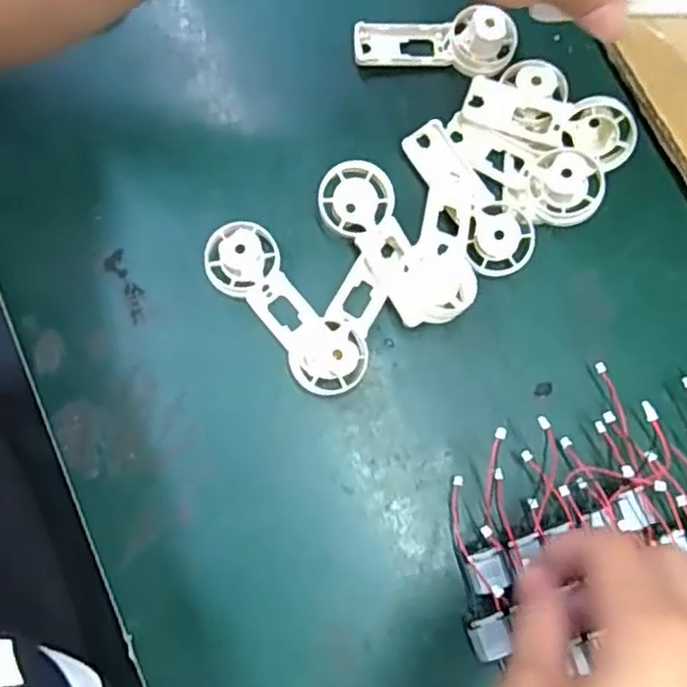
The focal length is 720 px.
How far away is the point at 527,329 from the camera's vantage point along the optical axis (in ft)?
1.295

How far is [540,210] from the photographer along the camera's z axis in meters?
0.380

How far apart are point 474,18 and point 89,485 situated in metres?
0.332

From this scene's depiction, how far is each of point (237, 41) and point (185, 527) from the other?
0.279 meters

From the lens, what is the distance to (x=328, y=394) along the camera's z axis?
1.231 ft

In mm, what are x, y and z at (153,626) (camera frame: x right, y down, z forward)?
(-94, 140, 359)

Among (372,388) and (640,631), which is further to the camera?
(372,388)

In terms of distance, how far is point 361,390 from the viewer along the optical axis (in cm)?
38.0

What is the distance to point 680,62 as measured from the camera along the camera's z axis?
16.08 inches

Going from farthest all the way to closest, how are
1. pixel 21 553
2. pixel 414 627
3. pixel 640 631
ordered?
pixel 414 627 → pixel 21 553 → pixel 640 631

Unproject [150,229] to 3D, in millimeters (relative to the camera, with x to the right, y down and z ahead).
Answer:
(-109, -64, 398)

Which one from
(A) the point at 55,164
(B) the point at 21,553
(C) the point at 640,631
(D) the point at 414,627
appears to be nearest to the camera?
(C) the point at 640,631

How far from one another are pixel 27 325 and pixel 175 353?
0.083m

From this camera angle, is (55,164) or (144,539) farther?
(55,164)

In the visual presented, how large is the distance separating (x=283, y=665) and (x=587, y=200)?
282 mm

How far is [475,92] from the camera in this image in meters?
0.390

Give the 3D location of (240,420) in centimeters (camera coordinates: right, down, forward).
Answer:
(-5.5, 4.0, 37.8)

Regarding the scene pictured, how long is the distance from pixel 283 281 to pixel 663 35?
0.261 metres

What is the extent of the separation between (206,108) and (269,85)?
0.040m

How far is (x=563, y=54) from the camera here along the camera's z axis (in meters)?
0.426

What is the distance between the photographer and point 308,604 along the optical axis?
1.200 feet

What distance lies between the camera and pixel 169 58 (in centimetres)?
41.2
